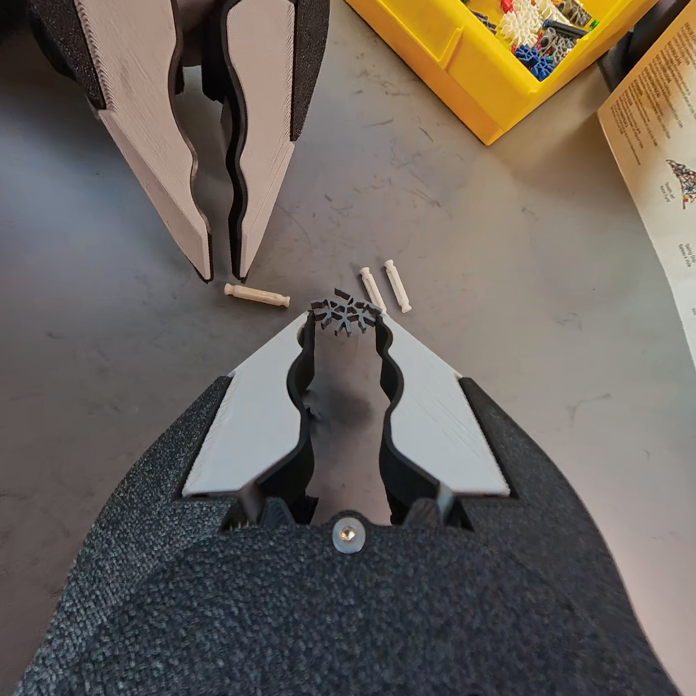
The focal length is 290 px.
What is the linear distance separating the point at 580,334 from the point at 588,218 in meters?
0.108

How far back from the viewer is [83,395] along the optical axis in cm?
12.8

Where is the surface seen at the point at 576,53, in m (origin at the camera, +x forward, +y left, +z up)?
(0.160, -0.125, 0.161)

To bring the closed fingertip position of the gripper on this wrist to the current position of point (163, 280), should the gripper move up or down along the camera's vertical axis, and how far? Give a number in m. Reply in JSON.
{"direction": "up", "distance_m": 0.020}

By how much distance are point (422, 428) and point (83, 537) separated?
0.466 ft

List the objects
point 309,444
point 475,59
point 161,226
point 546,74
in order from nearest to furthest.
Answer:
point 309,444
point 161,226
point 475,59
point 546,74

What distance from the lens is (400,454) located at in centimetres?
7.0

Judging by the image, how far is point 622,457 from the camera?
7.48 inches

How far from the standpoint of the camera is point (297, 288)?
165 millimetres

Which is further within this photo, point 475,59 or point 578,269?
point 578,269

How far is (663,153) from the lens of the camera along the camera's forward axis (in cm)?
23.6

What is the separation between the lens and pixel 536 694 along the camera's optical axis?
0.037 meters

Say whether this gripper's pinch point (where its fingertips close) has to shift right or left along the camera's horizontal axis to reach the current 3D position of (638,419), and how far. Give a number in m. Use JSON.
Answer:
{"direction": "right", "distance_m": 0.200}

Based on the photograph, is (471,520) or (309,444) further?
(309,444)

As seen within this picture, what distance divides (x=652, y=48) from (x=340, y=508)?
409mm

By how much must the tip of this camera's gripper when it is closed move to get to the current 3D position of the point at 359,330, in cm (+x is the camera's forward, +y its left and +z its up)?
(1.5, -0.7, -0.5)

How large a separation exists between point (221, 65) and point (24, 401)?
155mm

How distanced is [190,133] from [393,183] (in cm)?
12.8

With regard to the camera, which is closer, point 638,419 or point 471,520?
point 471,520

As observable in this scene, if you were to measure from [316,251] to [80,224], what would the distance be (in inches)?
4.63

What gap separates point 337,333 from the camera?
0.154 meters

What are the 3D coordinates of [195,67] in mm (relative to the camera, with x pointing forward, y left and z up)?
(183, 96, 176)

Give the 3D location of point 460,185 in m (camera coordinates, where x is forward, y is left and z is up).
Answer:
(0.216, -0.083, 0.120)

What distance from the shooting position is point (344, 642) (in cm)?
4.0

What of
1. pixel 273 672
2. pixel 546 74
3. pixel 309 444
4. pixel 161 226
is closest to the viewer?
pixel 273 672

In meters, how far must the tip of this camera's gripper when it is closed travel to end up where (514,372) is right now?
0.116

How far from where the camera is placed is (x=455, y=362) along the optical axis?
0.178m
